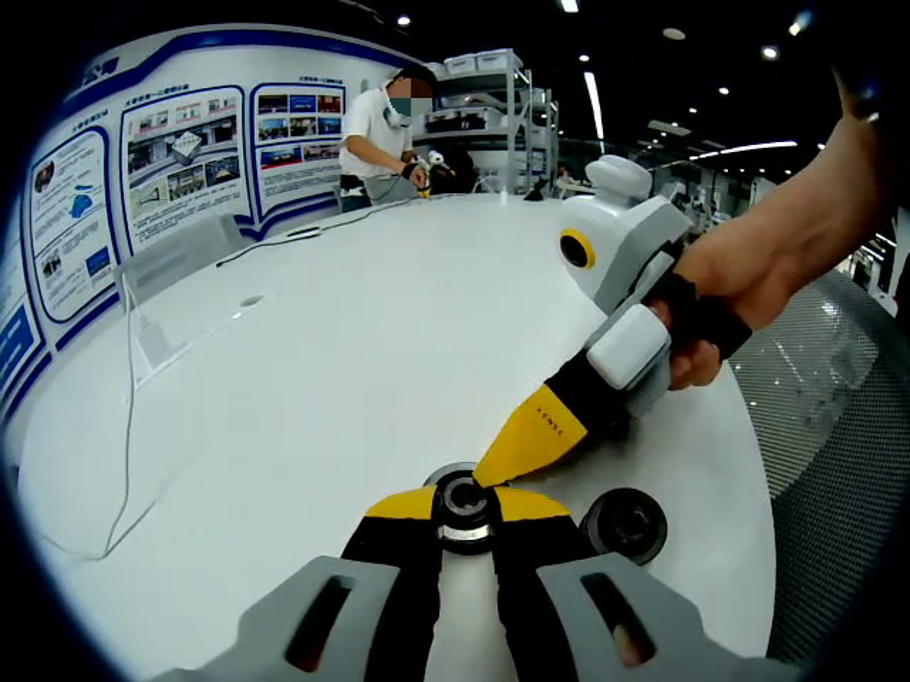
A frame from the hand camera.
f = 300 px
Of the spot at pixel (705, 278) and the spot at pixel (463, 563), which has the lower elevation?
spot at pixel (463, 563)
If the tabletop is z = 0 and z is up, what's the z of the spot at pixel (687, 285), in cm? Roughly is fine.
10
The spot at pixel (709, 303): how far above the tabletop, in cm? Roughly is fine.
9
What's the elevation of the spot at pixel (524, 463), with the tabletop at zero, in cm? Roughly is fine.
3
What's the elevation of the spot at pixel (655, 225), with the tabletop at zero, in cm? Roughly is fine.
12
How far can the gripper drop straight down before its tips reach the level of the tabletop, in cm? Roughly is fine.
3
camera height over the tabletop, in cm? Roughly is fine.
14
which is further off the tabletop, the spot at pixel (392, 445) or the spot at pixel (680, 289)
spot at pixel (680, 289)
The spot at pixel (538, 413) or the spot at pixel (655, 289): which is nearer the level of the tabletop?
spot at pixel (538, 413)
